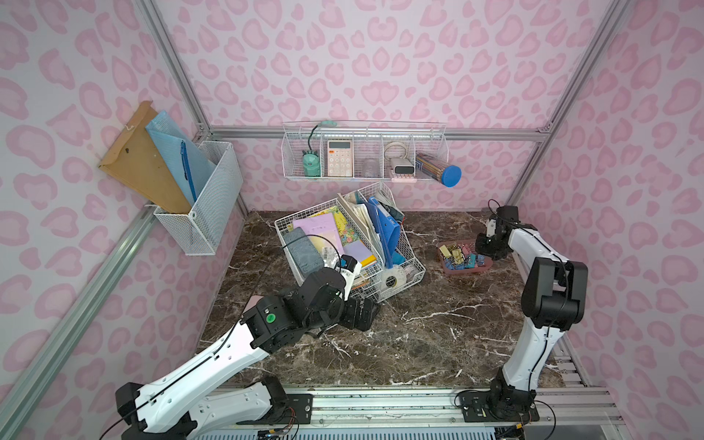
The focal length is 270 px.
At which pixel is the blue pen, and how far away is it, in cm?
(188, 174), 68.9 cm
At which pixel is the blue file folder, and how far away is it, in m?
(387, 228), 0.895 m
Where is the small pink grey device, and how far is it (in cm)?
(402, 169), 90.8 cm
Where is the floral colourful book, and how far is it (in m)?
(346, 233), 0.881 m
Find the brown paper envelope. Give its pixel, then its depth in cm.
(146, 169), 69.8 cm
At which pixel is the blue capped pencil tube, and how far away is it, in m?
(450, 175), 0.847 m
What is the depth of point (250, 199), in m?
1.215
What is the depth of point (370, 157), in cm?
104.4
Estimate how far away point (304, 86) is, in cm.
87.2
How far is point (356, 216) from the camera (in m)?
0.819
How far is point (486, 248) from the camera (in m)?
0.905
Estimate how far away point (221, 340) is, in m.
0.435
